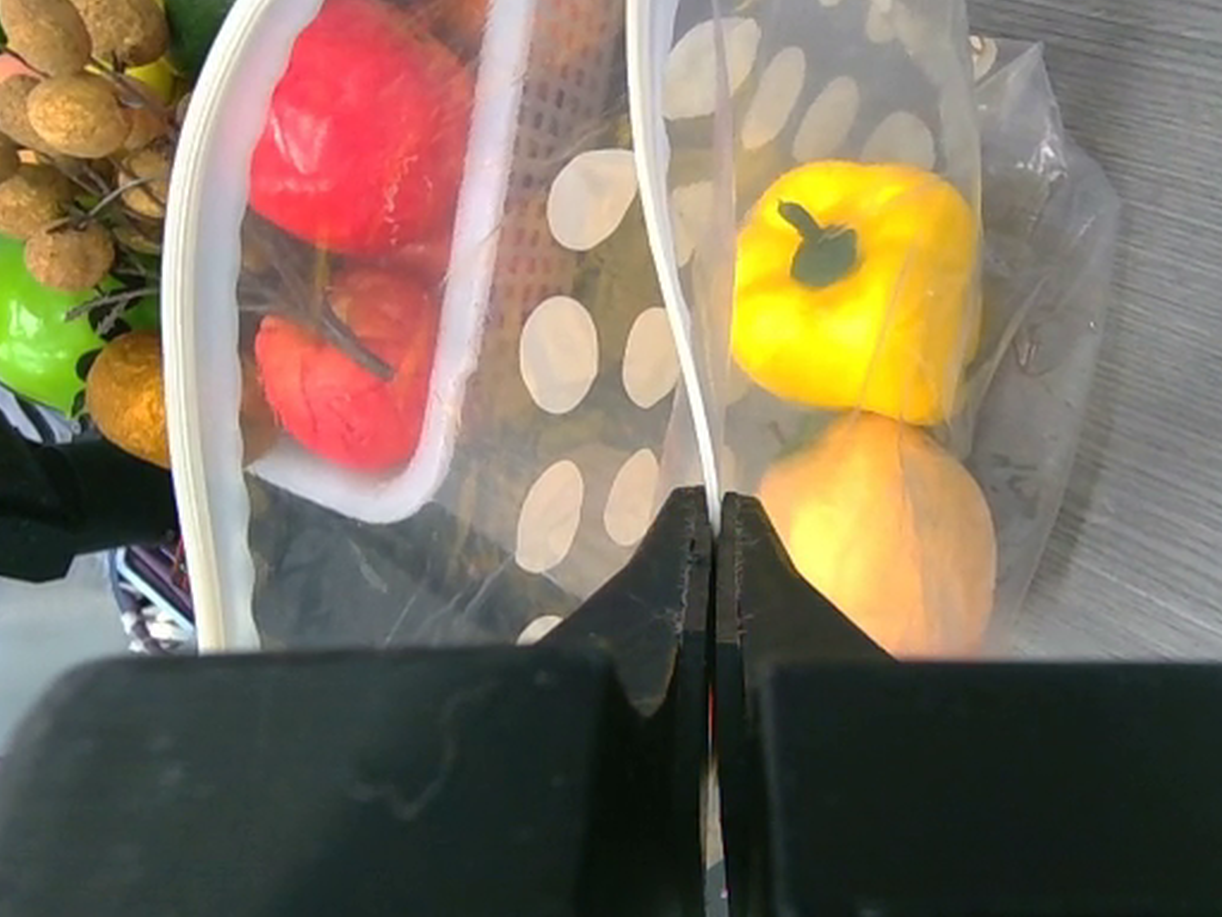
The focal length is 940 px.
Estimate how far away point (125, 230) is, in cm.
30.8
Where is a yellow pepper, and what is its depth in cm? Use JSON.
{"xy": [853, 290], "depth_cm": 17.7}
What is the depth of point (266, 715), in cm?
3.4
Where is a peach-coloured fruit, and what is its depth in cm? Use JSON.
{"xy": [889, 531], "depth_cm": 18.1}
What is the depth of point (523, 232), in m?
0.187
